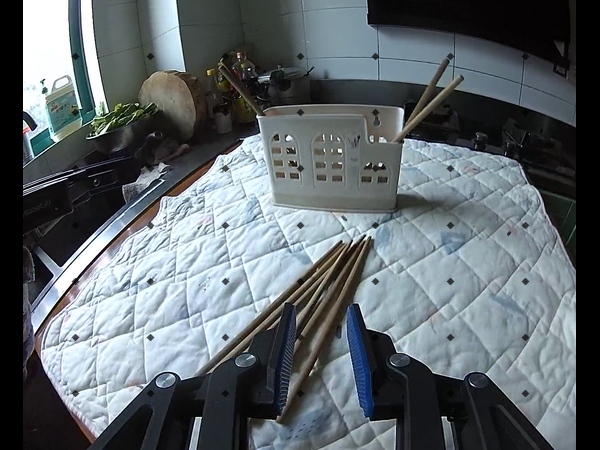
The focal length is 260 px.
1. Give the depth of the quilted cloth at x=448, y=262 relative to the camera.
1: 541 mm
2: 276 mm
2: 276 mm
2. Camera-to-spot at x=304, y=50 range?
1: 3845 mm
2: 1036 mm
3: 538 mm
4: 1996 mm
2: 1036 mm
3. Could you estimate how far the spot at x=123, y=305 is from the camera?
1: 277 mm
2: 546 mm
1: 277 mm
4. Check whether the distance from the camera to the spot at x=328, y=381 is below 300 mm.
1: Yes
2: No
1: Yes
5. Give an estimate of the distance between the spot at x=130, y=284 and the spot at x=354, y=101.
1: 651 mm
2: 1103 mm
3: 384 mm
2: 1103 mm
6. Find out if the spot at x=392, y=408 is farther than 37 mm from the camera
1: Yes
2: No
1: Yes
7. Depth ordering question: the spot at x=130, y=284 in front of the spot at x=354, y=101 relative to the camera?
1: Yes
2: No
1: Yes
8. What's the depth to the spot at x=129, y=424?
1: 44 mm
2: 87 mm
1: 44 mm
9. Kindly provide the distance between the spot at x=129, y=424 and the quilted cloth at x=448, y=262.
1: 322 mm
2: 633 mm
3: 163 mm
1: 322 mm
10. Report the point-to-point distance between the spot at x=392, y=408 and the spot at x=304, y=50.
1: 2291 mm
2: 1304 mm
2: 1304 mm
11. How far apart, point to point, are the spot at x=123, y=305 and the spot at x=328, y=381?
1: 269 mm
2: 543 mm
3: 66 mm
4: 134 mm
1: 269 mm
